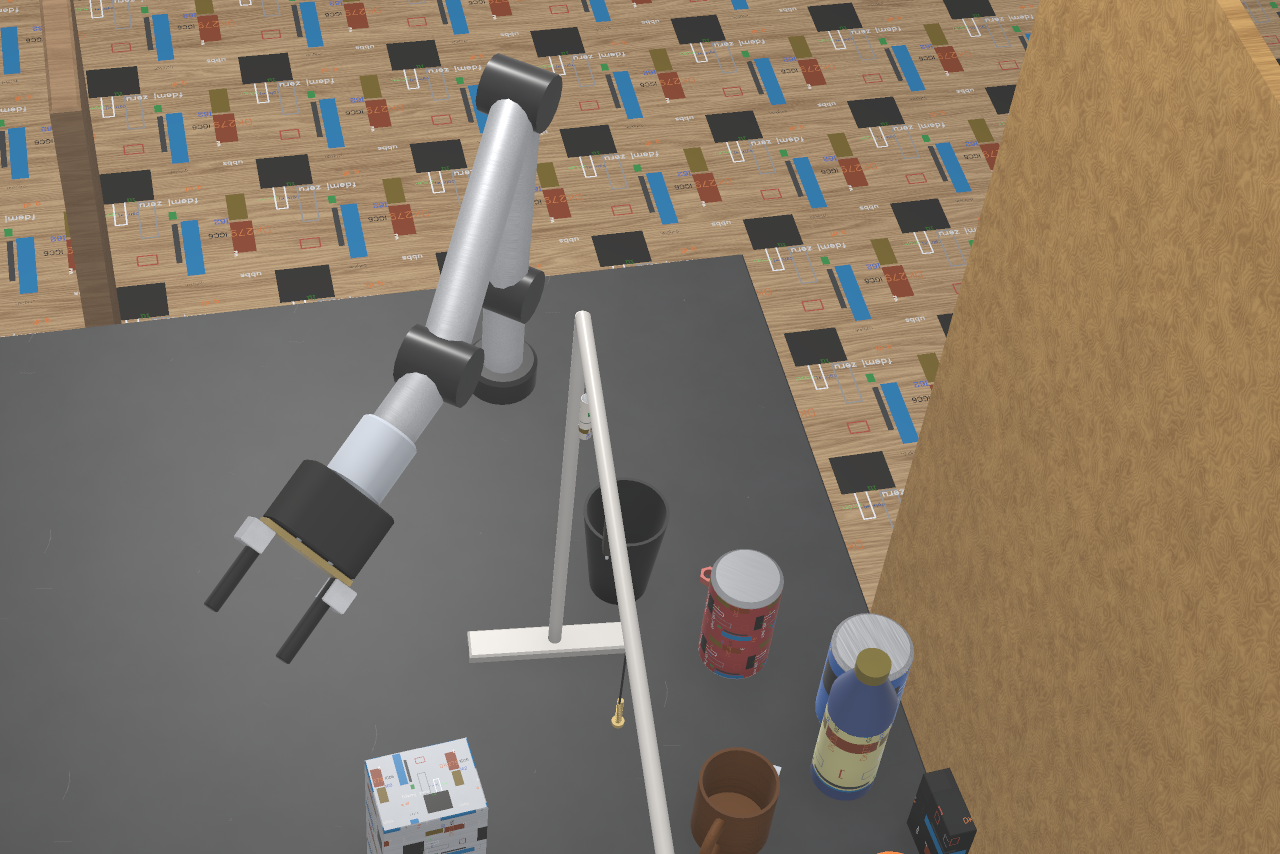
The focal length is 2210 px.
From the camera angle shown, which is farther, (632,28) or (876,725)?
(632,28)

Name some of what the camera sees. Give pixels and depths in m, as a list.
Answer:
- can (740, 613): 1.968 m
- cup (639, 530): 2.094 m

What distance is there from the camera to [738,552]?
1995 millimetres

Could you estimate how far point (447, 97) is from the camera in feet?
12.90

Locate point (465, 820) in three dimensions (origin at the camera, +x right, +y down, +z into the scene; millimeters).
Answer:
(-139, 314, 1760)

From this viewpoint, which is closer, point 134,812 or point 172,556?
point 134,812

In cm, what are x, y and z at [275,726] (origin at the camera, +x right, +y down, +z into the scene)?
(-32.7, 26.9, 198.2)

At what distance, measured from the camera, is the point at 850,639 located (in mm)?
1958

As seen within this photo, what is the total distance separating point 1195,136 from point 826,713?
1.971 ft

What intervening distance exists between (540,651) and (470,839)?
28.8cm

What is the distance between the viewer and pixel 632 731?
2.01 m

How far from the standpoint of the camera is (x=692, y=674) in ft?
6.74

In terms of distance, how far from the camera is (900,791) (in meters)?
1.99

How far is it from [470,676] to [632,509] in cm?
21.8

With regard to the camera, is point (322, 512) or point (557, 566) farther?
point (557, 566)

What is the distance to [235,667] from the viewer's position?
201.8 centimetres

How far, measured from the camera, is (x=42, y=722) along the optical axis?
1.97 m

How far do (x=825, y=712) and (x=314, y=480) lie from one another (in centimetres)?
48.7
